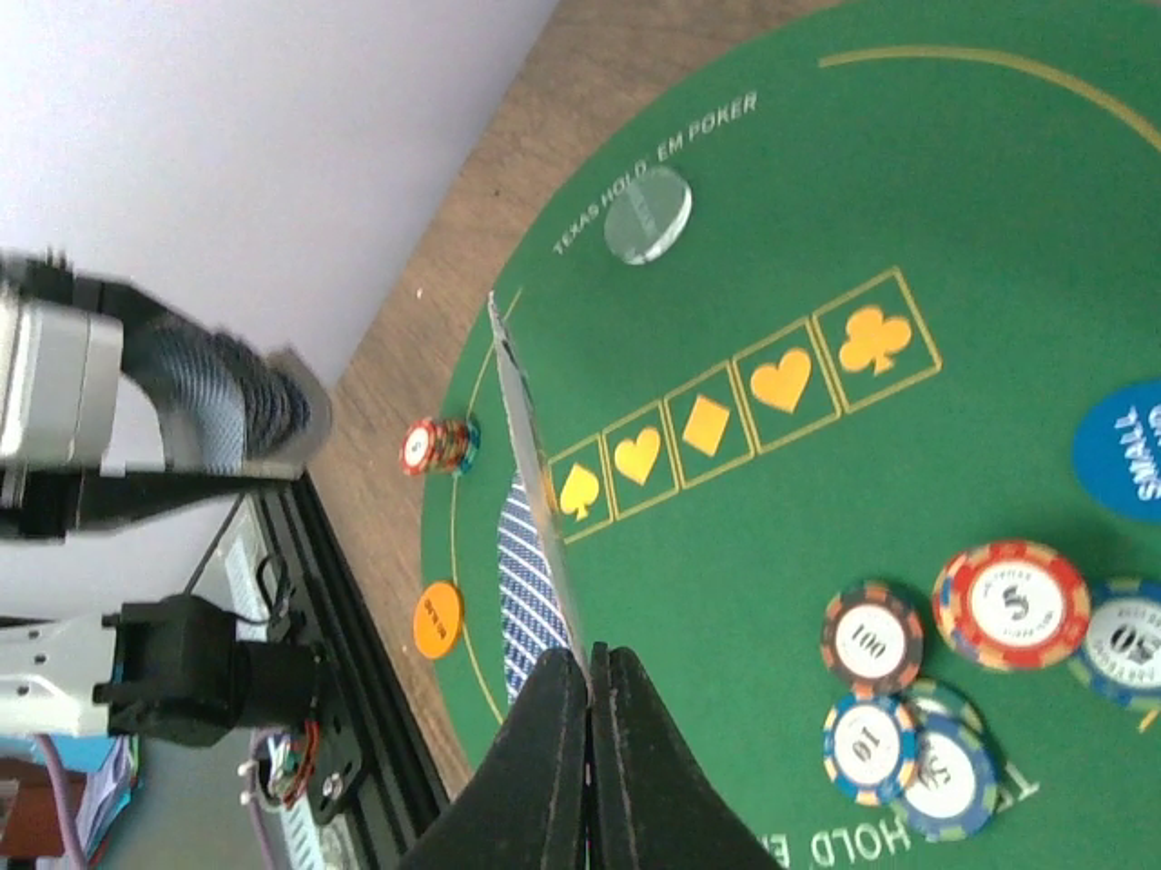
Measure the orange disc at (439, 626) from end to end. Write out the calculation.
True size ≈ 4.8 cm
Opposite edges: (439, 582), (439, 657)
Apparent size = 657 - 582 = 75 px
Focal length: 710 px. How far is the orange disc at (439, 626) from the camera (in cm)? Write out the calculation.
Depth = focal length * true size / apparent size = 710 * 4.8 / 75 = 45.4 cm
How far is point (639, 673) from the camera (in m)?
0.082
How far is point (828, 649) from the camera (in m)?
0.282
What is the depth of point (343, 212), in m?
0.680
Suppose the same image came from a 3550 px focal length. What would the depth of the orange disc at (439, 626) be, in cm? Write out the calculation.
Depth = focal length * true size / apparent size = 3550 * 4.8 / 75 = 227.2 cm
